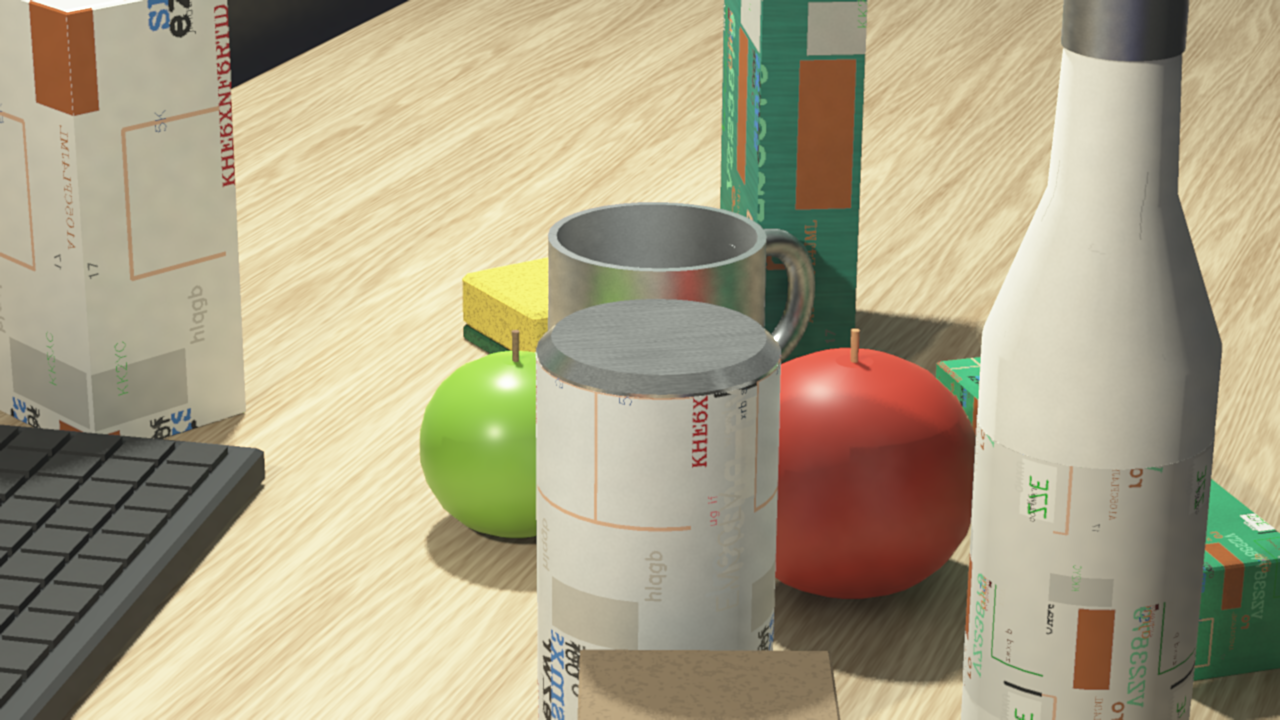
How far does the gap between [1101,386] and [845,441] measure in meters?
0.168

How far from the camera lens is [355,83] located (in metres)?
1.436

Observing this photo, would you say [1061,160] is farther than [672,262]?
No

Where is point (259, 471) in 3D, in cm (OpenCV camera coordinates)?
(-13.0, 3.8, 94.7)

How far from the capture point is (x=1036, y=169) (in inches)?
51.36

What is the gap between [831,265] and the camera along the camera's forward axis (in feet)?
3.355

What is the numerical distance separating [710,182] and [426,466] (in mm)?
411

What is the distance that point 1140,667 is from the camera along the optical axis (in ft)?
2.305

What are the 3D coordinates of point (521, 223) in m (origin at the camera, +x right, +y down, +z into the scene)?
(-0.052, -0.060, 1.223)

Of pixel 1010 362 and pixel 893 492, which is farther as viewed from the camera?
pixel 893 492

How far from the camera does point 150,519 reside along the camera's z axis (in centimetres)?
88.5

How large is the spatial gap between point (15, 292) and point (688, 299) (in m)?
0.243

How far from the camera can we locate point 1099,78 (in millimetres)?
663

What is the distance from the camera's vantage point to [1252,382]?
1.051m

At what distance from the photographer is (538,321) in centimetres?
103.7

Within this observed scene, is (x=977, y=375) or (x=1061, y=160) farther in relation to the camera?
(x=977, y=375)

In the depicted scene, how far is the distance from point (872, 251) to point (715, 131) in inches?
7.53

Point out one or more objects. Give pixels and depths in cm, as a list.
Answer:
- can [653, 485]: 72.5 cm
